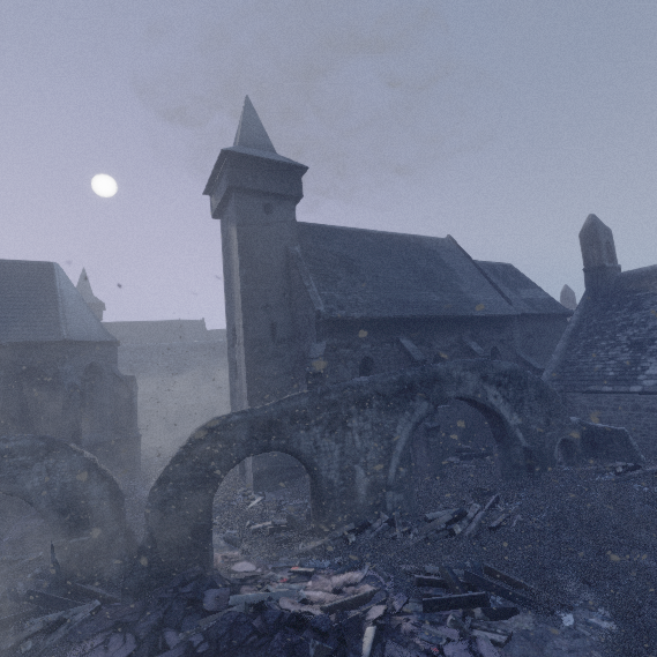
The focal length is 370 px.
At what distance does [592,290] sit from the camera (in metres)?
22.1

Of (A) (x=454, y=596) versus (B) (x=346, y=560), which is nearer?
(A) (x=454, y=596)

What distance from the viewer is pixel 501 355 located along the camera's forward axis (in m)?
20.7

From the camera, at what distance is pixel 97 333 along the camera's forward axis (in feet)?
67.3

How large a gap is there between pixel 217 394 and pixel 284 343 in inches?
821

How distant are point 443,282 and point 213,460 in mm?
16327

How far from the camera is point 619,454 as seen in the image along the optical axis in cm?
1434

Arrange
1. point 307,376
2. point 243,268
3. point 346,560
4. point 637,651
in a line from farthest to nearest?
1. point 243,268
2. point 307,376
3. point 346,560
4. point 637,651

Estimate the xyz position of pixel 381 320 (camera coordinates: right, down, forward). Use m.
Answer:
(2.53, -0.40, 17.21)

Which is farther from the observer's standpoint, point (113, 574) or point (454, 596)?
point (113, 574)

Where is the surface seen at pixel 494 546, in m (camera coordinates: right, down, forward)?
(4.09, 5.33, 9.00)

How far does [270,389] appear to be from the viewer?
16845mm

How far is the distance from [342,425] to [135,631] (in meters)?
6.31

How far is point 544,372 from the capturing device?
65.3ft

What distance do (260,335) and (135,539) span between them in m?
8.79

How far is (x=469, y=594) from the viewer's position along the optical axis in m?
7.32

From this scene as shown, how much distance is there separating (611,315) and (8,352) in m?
30.4

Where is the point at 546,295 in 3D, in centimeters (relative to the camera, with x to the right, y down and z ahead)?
(1569, -243, 2576)

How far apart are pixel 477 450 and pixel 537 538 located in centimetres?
883

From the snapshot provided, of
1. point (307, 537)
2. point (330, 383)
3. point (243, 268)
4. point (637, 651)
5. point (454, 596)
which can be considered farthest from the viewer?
point (243, 268)

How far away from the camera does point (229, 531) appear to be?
1215 centimetres

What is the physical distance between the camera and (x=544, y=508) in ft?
37.4

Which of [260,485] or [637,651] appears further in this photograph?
[260,485]
